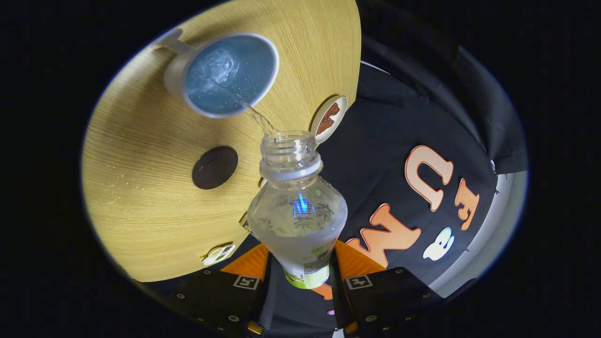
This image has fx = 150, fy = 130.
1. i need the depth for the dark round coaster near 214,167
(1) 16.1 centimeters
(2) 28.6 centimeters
2
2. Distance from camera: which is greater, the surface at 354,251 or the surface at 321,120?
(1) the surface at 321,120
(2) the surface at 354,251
1
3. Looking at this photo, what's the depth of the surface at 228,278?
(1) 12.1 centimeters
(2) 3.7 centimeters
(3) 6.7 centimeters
3
